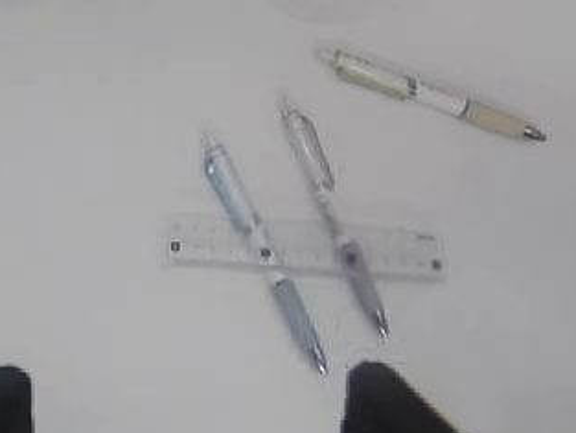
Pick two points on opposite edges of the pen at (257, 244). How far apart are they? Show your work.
True size ≈ 14.2 cm
Endpoints: (204, 140), (324, 373)
Size in pixels = √((324 − 204)² + (373 − 140)²) = 262 px
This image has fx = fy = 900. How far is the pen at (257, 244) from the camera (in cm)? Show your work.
Distance = focal length × true size ÷ size in pixels = 900 × 14.2 ÷ 262 = 48.8 cm
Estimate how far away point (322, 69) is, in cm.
53.3
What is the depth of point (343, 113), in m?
0.529
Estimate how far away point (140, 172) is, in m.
0.496
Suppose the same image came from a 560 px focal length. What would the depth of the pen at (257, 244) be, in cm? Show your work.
Distance = focal length × true size ÷ size in pixels = 560 × 14.2 ÷ 262 = 30.4 cm
